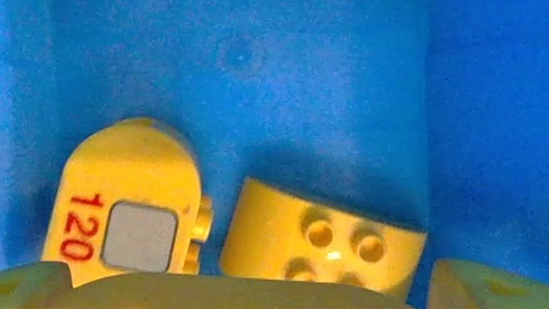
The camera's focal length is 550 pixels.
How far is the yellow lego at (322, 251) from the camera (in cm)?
17.2
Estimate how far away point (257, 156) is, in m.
0.182
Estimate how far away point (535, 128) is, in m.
0.128
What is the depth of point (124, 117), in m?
0.179
